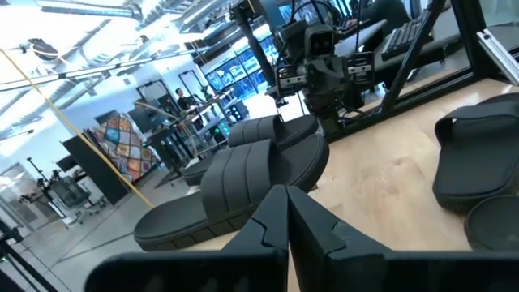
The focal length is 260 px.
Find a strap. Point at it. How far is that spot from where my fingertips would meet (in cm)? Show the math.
Where the fingertips would meet: at (286, 195), depth ≈ 11.0 cm
Strap: at (235, 186), depth ≈ 27.0 cm
Forward = object depth - fingertip depth = 27.0 - 11.0 = 16.0 cm
Right of the fingertips ≈ -3.7 cm
Down from the fingertips ≈ 1.9 cm
Distance = sqrt(forward^2 + right^2 + down^2) = sqrt(16.0^2 + (-3.7)^2 + 1.9^2) = 16.5 cm
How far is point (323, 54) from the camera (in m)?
0.495
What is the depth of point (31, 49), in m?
4.106
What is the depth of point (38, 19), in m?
3.835
